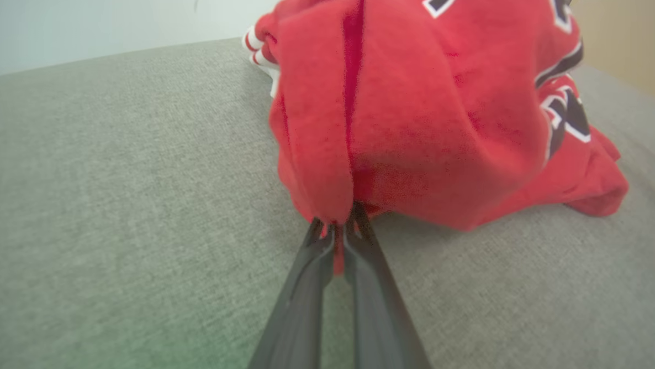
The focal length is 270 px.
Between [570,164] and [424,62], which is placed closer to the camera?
[424,62]

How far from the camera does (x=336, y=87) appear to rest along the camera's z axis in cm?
7.0

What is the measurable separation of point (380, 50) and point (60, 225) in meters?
0.131

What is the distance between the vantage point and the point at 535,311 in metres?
0.102

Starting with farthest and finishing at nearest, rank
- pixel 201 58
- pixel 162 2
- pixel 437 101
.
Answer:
pixel 162 2, pixel 201 58, pixel 437 101

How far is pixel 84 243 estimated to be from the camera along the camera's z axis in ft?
0.317

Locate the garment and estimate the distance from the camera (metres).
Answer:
[423, 113], 0.068 metres

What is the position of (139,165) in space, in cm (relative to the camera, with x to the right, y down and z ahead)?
(-8.8, -0.9, 12.6)

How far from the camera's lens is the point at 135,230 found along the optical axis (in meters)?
0.102

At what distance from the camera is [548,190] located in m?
0.114

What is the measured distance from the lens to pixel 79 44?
349 millimetres

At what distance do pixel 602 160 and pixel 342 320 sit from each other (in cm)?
16.1

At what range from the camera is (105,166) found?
0.123 metres

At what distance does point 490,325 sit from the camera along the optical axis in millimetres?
96

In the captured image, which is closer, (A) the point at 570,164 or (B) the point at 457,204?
(B) the point at 457,204

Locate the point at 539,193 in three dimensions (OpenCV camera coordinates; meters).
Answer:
(0.095, 0.004, 0.113)

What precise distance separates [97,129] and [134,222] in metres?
0.074
